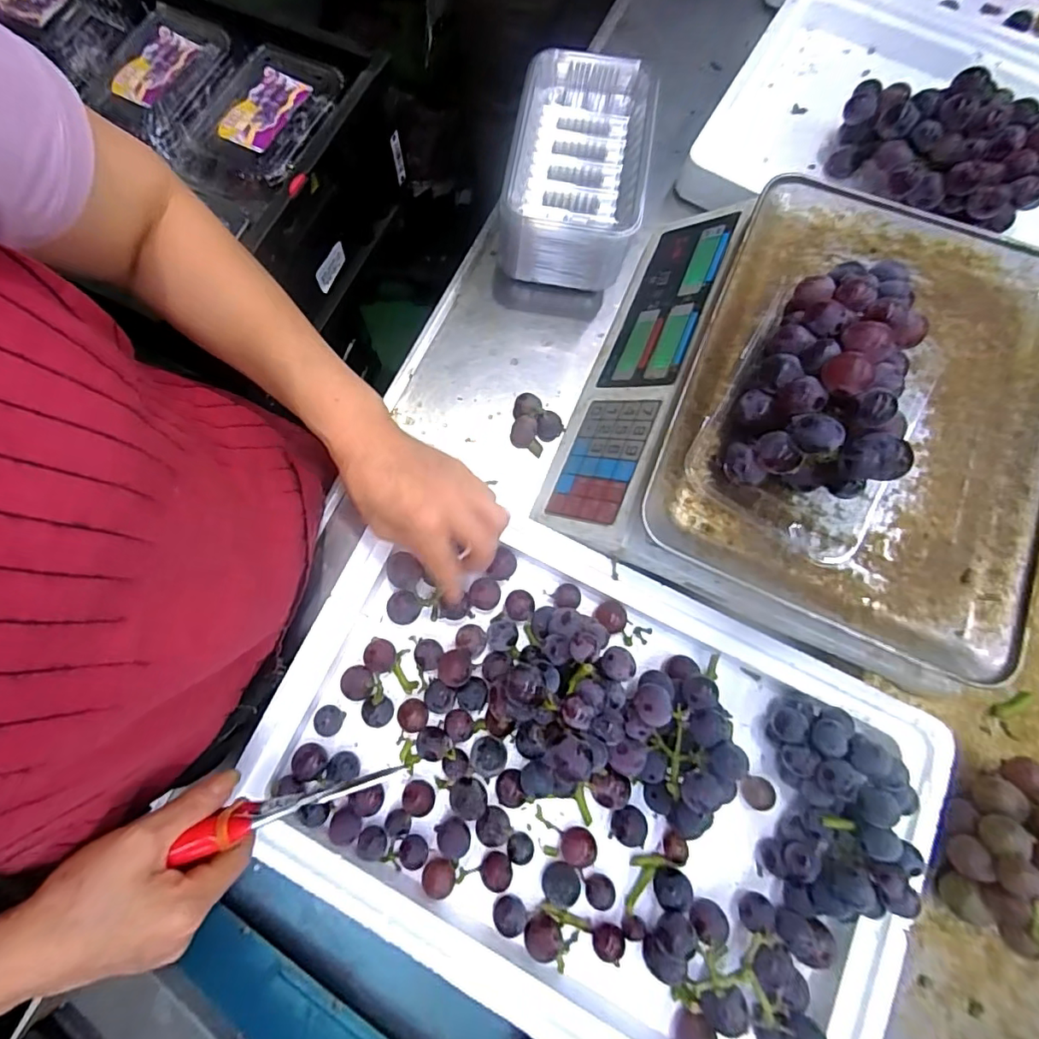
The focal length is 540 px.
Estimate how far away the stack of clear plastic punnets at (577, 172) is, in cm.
51.0
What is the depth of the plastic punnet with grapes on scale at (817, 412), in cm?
33.9
